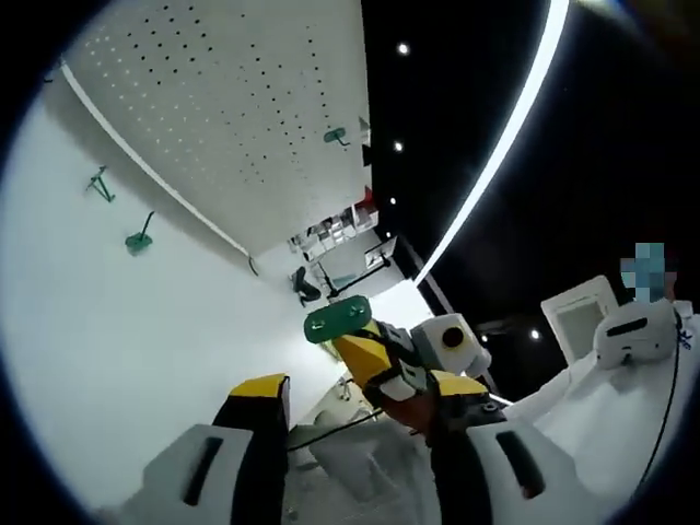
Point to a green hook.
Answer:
(139, 241)

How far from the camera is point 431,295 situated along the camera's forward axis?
5.389 metres

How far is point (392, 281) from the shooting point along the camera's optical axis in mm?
5710

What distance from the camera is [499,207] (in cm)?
233.4

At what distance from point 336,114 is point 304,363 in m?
0.581

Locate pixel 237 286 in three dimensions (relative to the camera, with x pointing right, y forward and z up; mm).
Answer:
(-243, 437, -38)

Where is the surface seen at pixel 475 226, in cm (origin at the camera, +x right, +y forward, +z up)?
(171.2, 294.8, 58.2)

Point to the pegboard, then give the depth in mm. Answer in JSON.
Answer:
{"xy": [241, 98], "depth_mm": 237}

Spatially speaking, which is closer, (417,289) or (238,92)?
(238,92)

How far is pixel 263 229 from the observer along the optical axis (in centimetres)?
53.7

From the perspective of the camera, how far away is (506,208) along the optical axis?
2235mm

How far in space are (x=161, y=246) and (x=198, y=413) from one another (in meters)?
0.216

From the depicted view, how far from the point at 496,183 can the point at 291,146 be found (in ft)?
8.549

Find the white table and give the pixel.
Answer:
[98, 339]

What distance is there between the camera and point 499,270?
9.568ft

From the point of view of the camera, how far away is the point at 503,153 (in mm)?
1461

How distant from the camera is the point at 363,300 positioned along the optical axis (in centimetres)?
13.9

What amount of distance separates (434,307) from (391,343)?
5.664m

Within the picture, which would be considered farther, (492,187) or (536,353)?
(536,353)

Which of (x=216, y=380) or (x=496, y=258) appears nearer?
(x=216, y=380)
